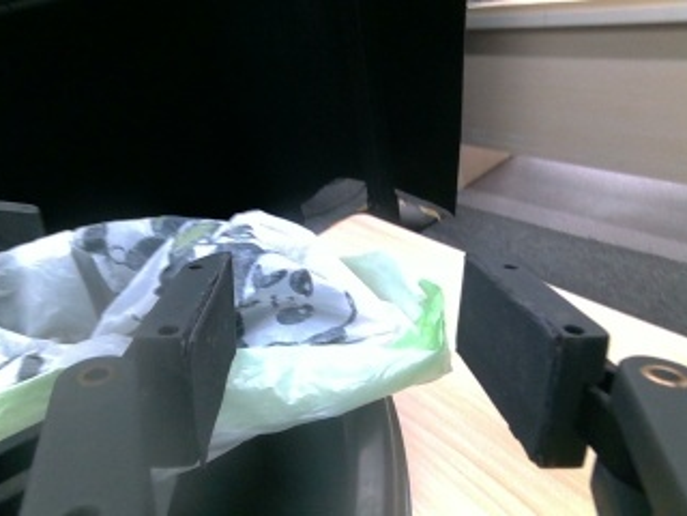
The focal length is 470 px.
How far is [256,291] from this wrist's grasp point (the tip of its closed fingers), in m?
0.05

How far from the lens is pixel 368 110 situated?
158.0 cm

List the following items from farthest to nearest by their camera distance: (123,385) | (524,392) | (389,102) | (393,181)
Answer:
1. (393,181)
2. (389,102)
3. (524,392)
4. (123,385)

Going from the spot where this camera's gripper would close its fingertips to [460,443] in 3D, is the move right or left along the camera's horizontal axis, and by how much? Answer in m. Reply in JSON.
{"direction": "right", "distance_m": 0.096}

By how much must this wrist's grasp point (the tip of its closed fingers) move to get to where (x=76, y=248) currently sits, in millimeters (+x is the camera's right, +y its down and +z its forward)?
(-124, -13, 95)

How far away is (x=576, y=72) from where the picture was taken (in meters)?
1.41

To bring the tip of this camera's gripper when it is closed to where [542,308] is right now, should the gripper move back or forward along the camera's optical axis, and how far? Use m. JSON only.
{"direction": "back", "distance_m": 0.033}

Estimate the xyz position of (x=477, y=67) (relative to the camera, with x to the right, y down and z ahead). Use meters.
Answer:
(0.455, -0.649, 1.625)

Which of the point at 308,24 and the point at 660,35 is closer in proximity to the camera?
the point at 660,35

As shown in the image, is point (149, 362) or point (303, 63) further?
point (303, 63)

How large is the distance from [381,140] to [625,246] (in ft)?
2.85

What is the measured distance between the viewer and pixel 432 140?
151.5 cm

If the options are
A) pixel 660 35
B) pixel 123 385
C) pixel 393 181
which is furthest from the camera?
pixel 393 181

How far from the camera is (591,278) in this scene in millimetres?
1481

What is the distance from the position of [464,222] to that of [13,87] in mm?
1512

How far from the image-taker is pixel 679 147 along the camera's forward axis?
132.4cm

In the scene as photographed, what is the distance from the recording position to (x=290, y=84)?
1602 mm

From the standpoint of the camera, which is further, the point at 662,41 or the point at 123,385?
the point at 662,41

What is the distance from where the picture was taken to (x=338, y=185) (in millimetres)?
2020

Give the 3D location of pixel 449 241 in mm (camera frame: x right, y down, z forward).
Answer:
(389, -60, 1762)

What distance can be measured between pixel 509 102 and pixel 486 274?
1.69 metres

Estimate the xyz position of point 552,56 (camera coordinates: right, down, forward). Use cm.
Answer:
(62.1, -59.9, 143.5)

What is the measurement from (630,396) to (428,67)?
146.0 centimetres

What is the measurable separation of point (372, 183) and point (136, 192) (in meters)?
0.84

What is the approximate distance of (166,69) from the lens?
126.0 centimetres

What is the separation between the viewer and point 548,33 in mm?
1408

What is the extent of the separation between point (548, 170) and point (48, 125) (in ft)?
6.10
